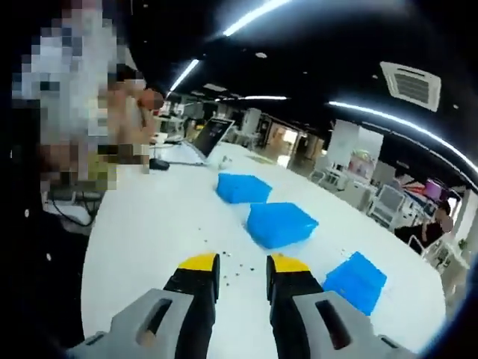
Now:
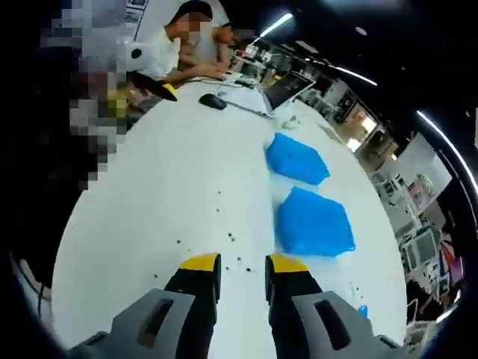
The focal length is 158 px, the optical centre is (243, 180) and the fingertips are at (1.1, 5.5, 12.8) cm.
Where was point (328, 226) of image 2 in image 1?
[289, 219]
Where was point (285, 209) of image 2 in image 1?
[252, 221]
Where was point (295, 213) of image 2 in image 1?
[260, 221]
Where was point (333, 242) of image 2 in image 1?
[300, 228]
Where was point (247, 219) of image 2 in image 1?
[228, 238]
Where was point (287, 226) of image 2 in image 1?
[260, 232]
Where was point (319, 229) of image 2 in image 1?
[284, 222]
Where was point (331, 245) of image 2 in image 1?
[300, 230]
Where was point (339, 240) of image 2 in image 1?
[303, 225]
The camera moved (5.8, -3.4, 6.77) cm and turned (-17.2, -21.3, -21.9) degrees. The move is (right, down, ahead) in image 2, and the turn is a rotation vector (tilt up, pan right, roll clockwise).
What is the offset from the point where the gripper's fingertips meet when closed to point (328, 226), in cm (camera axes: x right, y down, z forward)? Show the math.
Same point in image 1: (289, 219)
Lens distortion: too large to triangulate
Depth by eye ≈ 26.3 cm
Right of the camera ≈ 16.4 cm
Down from the camera ≈ 8.7 cm
From the fingertips = (right, down, depth) − fingertips = (16.4, 8.7, 26.3) − (1.1, 5.5, 12.8) = (15.3, 3.2, 13.5) cm
Between the fingers? no
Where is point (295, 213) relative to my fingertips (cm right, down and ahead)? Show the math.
Same point in image 1: (260, 221)
Lens distortion: small
Without the rotation = (260, 221) rotated by (17.2, 21.3, 21.9) degrees = (313, 190)
Shift in y = 190 − 213 = -23 px
Pixels from centre = 190 − 180 = 10 px
Depth = (focal length × move down − pixels from centre × move ahead) ÷ shift = (158 × (-3.4) − 10 × 6.77) ÷ (-23) = (-537.2 − 67.7) ÷ (-23) = -604.9 ÷ (-23) = 26.3 cm
Right of the camera ≈ 9.2 cm
Down from the camera ≈ 5.8 cm
From the fingertips = (right, down, depth) − fingertips = (9.2, 5.8, 26.3) − (1.1, 5.5, 12.8) = (8.1, 0.3, 13.5) cm
Between the fingers? no
